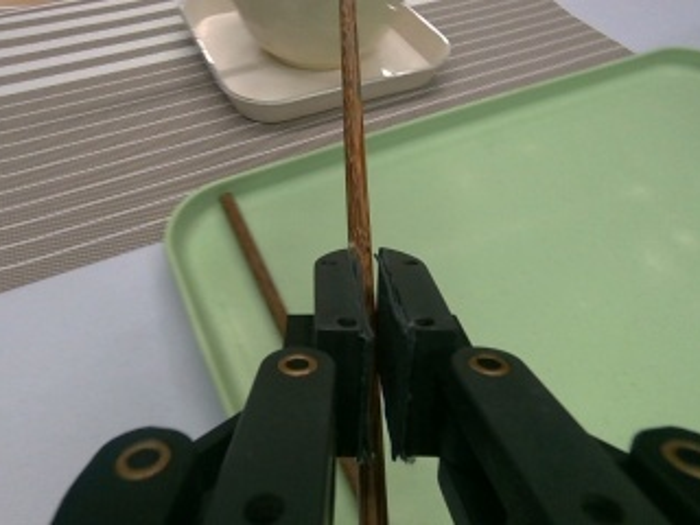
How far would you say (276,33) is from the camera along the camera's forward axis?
0.271 meters

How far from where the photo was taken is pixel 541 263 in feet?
0.738

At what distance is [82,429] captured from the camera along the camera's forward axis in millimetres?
162

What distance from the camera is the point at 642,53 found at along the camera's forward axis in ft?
1.175

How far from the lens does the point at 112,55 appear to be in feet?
1.006

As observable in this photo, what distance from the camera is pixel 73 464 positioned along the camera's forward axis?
0.508ft

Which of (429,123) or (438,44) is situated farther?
(438,44)

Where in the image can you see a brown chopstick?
[355, 141]

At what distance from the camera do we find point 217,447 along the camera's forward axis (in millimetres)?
66

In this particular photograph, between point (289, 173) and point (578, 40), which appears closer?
point (289, 173)

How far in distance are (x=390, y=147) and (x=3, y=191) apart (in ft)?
0.663

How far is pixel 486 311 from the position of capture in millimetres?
206

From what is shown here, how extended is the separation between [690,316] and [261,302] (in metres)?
0.185

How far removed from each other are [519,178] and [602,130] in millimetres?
76

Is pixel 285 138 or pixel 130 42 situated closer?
pixel 285 138

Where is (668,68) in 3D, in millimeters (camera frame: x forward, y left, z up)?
(340, -218, 133)

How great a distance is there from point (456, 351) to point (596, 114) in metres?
0.280

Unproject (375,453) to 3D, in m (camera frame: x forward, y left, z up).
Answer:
(0.086, -0.004, -0.034)
